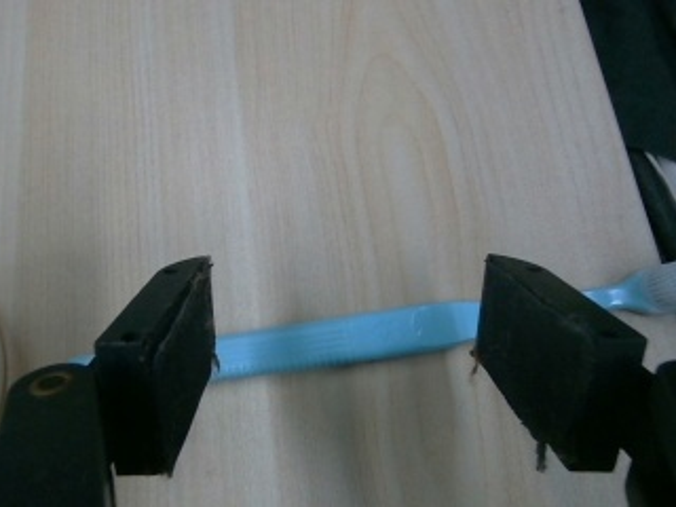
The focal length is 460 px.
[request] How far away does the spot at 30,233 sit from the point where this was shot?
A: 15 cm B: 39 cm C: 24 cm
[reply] A
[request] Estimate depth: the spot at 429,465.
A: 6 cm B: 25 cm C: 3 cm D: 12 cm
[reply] D
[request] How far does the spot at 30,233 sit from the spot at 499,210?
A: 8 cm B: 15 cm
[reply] B
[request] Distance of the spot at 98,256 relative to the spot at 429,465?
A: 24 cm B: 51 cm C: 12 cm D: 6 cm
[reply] C
